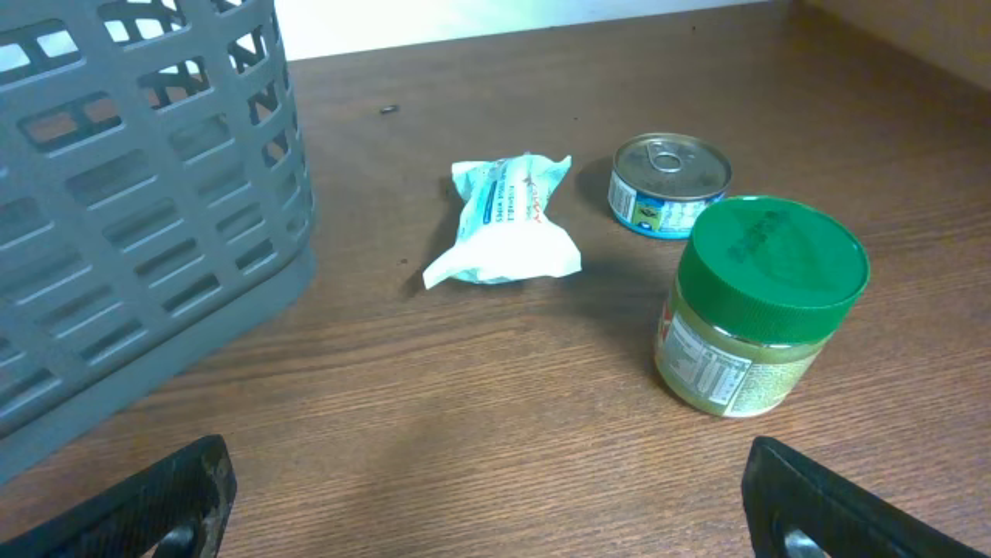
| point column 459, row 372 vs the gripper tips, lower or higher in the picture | higher |
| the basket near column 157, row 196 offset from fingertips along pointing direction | 13 centimetres |
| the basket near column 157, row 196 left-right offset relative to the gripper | left by 14 centimetres |
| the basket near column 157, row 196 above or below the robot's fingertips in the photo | above |
